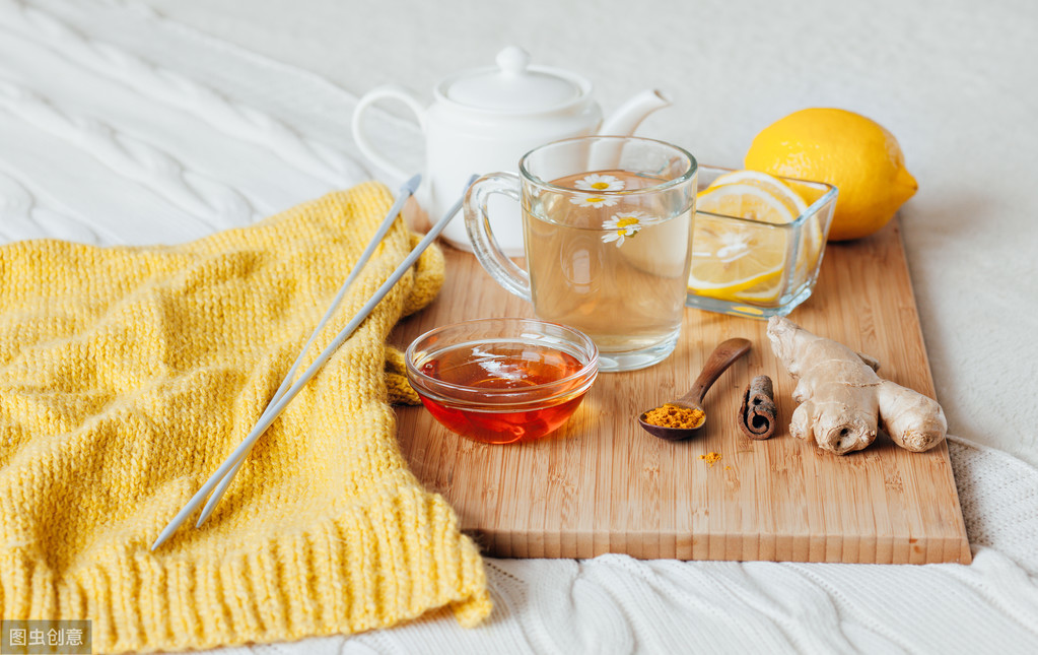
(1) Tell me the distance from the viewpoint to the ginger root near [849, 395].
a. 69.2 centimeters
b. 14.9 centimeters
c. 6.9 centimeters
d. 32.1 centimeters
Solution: a
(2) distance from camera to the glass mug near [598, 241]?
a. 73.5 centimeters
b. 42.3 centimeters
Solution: a
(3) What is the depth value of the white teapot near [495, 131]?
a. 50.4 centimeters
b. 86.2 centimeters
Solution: b
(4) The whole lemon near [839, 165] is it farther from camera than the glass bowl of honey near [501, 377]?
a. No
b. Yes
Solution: b
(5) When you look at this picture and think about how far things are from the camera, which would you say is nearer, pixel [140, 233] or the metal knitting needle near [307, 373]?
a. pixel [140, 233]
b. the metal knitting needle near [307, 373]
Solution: b
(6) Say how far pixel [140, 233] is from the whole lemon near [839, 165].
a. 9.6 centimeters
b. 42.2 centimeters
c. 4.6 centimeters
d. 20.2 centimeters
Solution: b
